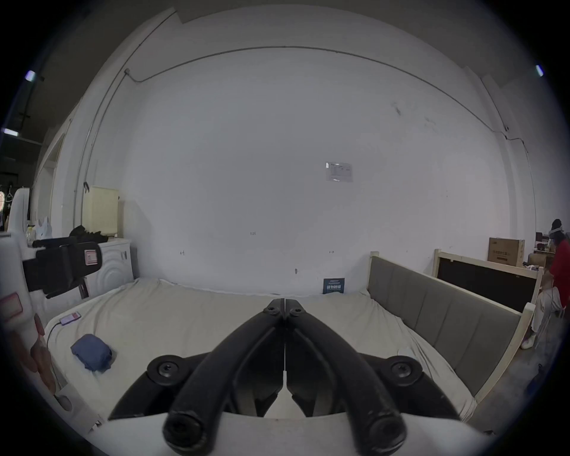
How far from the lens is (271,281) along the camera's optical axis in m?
1.274

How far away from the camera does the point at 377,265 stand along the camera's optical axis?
1.078 metres

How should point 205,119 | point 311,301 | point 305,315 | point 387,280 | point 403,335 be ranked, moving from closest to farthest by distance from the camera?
1. point 305,315
2. point 403,335
3. point 387,280
4. point 311,301
5. point 205,119

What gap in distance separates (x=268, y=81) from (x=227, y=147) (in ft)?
2.702

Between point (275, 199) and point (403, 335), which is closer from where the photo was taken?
point (403, 335)

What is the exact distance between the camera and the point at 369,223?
1.272 meters

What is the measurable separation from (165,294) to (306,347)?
128.5 centimetres

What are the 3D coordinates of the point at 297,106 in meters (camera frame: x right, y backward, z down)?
(0.109, -1.241, -1.079)

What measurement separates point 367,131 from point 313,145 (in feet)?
1.820

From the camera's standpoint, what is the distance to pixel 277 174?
1260mm

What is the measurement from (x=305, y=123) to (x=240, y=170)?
0.682m

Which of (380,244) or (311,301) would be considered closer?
(311,301)

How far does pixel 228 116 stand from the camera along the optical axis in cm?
124.3

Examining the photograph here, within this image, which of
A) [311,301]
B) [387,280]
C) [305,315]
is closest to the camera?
[305,315]

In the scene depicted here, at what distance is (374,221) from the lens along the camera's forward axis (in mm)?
1271

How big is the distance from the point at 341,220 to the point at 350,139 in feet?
2.336

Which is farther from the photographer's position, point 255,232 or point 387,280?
point 255,232

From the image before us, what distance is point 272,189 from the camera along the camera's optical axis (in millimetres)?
1262

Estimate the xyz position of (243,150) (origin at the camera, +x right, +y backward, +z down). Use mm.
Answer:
(-335, -1254, -629)

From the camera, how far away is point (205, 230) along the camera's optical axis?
126.9cm

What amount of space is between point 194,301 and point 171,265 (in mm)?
566

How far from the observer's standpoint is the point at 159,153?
125.4cm

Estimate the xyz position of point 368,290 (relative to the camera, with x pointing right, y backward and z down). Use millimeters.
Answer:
(647, -1145, 482)
